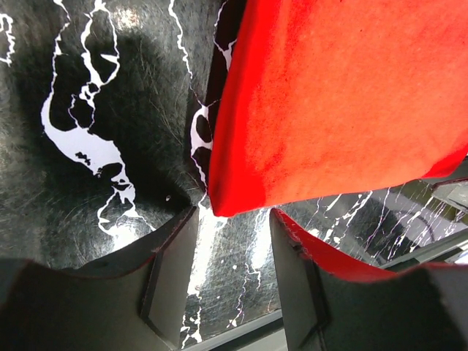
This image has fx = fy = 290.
[request] Compute the distance from the fingertips to the red t-shirt located at (336, 95). Measure in cm. Leave out the unit.
[reply] 8.0
